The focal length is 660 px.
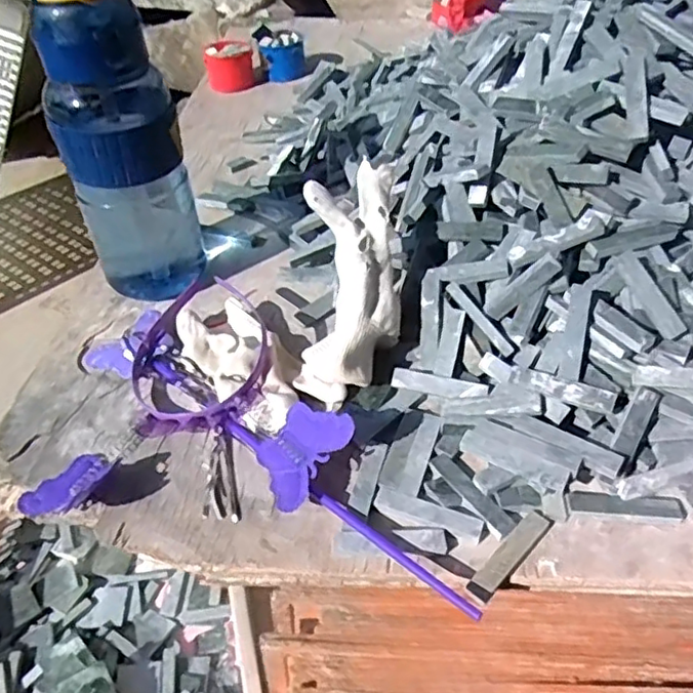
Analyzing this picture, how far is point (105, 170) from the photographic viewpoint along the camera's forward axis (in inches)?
17.42

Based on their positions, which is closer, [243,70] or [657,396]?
[657,396]

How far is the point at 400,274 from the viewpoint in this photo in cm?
51.3

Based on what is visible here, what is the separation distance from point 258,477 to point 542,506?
16.8 centimetres

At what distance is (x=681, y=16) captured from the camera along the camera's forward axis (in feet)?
1.448

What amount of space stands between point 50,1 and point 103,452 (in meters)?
0.273

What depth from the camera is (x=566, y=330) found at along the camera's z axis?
40.7 cm

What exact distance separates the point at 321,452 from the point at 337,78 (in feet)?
1.935

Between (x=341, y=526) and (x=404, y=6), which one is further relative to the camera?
(x=404, y=6)

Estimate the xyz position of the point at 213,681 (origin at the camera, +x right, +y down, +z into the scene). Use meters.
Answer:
(-0.150, 0.377, 0.743)

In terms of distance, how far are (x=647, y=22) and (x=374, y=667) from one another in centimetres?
49.2

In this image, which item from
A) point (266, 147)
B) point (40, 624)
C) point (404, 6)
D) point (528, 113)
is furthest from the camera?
point (404, 6)

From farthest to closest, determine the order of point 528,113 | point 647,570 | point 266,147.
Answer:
point 266,147, point 528,113, point 647,570

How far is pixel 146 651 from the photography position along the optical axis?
76.0cm

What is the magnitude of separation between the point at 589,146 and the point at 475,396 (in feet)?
0.592

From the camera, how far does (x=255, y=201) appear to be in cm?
61.2

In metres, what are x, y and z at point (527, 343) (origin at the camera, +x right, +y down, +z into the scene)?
(0.118, -0.002, 0.429)

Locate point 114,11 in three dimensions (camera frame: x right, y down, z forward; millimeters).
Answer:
(-141, -203, 399)

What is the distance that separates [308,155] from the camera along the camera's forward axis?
2.158 ft

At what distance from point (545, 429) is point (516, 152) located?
0.665 ft

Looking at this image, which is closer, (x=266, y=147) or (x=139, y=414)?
(x=139, y=414)

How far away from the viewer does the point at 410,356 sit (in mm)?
457

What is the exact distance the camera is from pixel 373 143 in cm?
58.8
